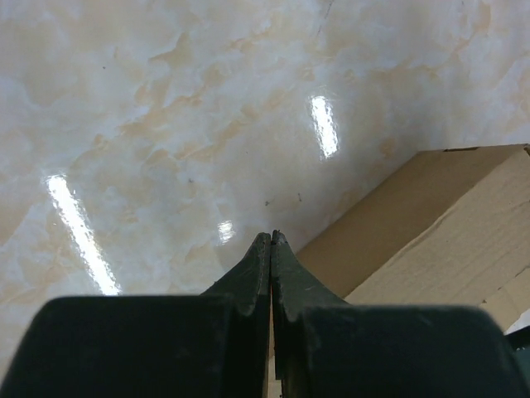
The arm's lateral step to align the jaws with the box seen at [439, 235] is 8.0 centimeters to the right.
